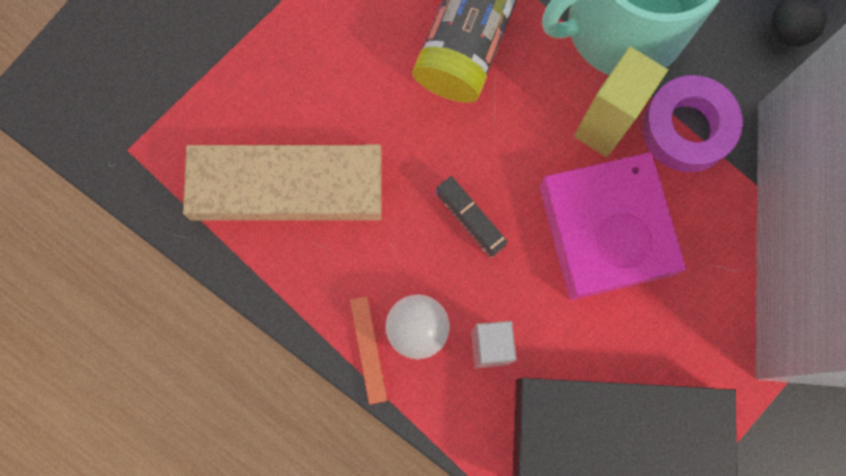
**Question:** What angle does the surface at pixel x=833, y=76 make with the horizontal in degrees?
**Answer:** 90°

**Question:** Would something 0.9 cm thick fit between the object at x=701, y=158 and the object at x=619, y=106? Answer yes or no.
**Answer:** no

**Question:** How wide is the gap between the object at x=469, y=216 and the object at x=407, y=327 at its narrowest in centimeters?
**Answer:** 4.7 cm

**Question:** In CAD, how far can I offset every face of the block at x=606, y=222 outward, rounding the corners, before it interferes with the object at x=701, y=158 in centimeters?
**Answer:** 1.0 cm

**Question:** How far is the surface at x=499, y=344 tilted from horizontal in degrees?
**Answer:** 0°

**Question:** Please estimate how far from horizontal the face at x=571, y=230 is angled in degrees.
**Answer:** 0°

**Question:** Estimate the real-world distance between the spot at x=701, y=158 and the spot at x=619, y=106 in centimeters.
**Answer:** 9.3 cm

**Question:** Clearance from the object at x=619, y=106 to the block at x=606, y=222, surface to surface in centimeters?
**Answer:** 0.9 cm

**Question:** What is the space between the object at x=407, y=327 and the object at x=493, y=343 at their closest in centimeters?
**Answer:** 1.5 cm

